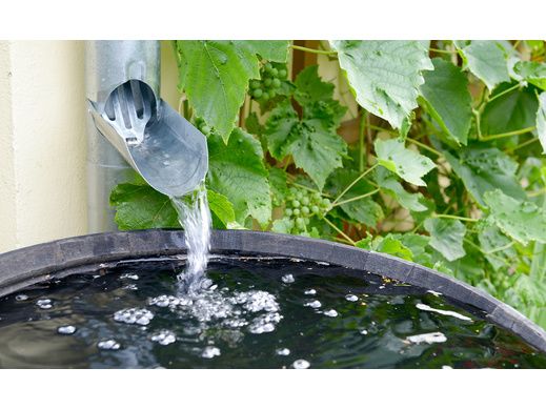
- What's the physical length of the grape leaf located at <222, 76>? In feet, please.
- It comes to about 0.4 feet.
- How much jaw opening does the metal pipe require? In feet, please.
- That'd be about 0.3 feet.
